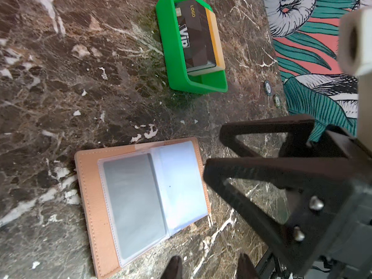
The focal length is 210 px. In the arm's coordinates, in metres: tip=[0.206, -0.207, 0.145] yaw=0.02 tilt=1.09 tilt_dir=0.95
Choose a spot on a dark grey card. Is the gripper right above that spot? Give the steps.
Dark grey card: at (133, 204)
Spot straight below the gripper: (87, 247)
Gap right in the image ≈ 0.034 m
Gap up in the image ≈ 0.033 m
Image right, in the arm's axes = (cos(yaw), sin(yaw)) = (cos(0.02), sin(0.02)) = (1.000, 0.020)
Image up, in the arm's axes = (-sin(yaw), cos(yaw)) = (-0.020, 1.000)
Move = gap right · image right + gap up · image up = 0.034 · (1.000, 0.020) + 0.033 · (-0.020, 1.000) = (0.033, 0.034) m
New position = tip + move = (0.206, -0.207) + (0.033, 0.034) = (0.239, -0.173) m
Length of the move = √(0.033² + 0.034²) = 0.047 m
Lined up (within 0.02 m)? 0.047 ≥ 0.02, so no
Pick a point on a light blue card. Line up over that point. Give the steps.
Light blue card: at (180, 186)
Spot straight below the gripper: (87, 247)
Gap right in the image ≈ 0.092 m
Gap up in the image ≈ 0.056 m
Image right, in the arm's axes = (cos(yaw), sin(yaw)) = (cos(0.02), sin(0.02)) = (1.000, 0.020)
Image up, in the arm's axes = (-sin(yaw), cos(yaw)) = (-0.020, 1.000)
Move = gap right · image right + gap up · image up = 0.092 · (1.000, 0.020) + 0.056 · (-0.020, 1.000) = (0.091, 0.058) m
New position = tip + move = (0.206, -0.207) + (0.091, 0.058) = (0.297, -0.149) m
Length of the move = √(0.091² + 0.058²) = 0.108 m
Lined up to begin with (within 0.02 m)? 0.108 ≥ 0.02, so no
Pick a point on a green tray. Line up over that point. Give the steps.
Green tray: at (174, 61)
Spot straight below the gripper: (87, 247)
Gap right in the image ≈ 0.059 m
Gap up in the image ≈ 0.197 m
Image right, in the arm's axes = (cos(yaw), sin(yaw)) = (cos(0.02), sin(0.02)) = (1.000, 0.020)
Image up, in the arm's axes = (-sin(yaw), cos(yaw)) = (-0.020, 1.000)
Move = gap right · image right + gap up · image up = 0.059 · (1.000, 0.020) + 0.197 · (-0.020, 1.000) = (0.055, 0.198) m
New position = tip + move = (0.206, -0.207) + (0.055, 0.198) = (0.261, -0.009) m
Length of the move = √(0.055² + 0.198²) = 0.205 m
Lined up to begin with (within 0.02 m)? 0.205 ≥ 0.02, so no
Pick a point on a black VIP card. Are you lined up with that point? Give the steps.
Black VIP card: at (196, 37)
Spot straight below the gripper: (87, 247)
Gap right in the image ≈ 0.080 m
Gap up in the image ≈ 0.237 m
Image right, in the arm's axes = (cos(yaw), sin(yaw)) = (cos(0.02), sin(0.02)) = (1.000, 0.020)
Image up, in the arm's axes = (-sin(yaw), cos(yaw)) = (-0.020, 1.000)
Move = gap right · image right + gap up · image up = 0.080 · (1.000, 0.020) + 0.237 · (-0.020, 1.000) = (0.075, 0.239) m
New position = tip + move = (0.206, -0.207) + (0.075, 0.239) = (0.281, 0.032) m
Length of the move = √(0.075² + 0.239²) = 0.250 m
Lined up (within 0.02 m)? 0.250 ≥ 0.02, so no
